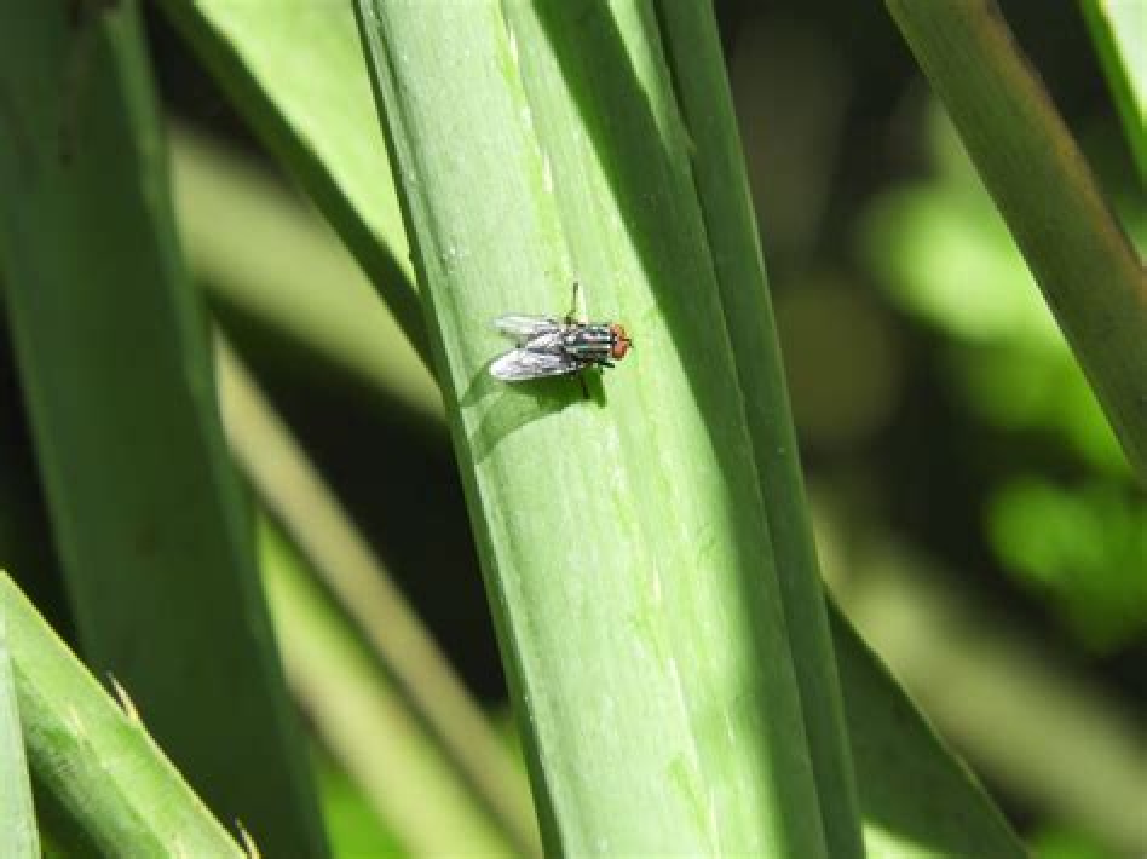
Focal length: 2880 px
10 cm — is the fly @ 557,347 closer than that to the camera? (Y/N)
N

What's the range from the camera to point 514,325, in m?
Looks like 0.214 m.

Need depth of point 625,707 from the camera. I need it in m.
It's 0.214 m away.

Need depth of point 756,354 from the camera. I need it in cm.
Point 756,354 sits about 23.3 cm away.

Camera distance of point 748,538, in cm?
The camera is 22.7 cm from point 748,538.

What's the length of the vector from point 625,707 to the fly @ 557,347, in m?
I get 0.027 m.

